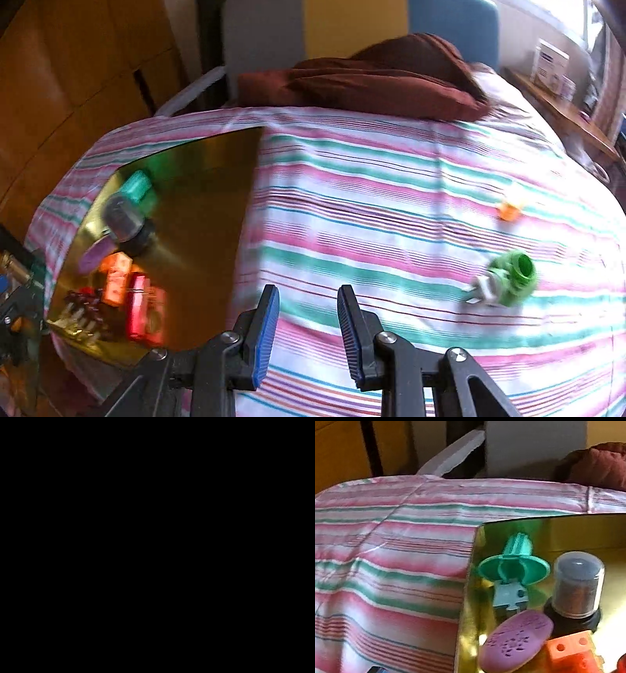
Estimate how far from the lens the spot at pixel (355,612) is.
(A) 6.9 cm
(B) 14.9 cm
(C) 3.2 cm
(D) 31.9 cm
(D)
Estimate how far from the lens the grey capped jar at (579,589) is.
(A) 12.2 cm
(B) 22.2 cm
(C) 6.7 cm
(B)
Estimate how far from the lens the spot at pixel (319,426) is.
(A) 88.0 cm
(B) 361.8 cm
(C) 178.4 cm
(A)
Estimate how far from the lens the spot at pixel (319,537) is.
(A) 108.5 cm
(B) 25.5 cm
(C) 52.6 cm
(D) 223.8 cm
(C)
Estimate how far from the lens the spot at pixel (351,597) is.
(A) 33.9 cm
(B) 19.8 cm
(A)
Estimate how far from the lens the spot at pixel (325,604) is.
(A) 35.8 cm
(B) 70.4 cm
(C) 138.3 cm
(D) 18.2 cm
(A)
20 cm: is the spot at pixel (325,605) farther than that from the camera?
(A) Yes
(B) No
(A)
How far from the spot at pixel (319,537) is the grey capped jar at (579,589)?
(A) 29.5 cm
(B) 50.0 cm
(B)
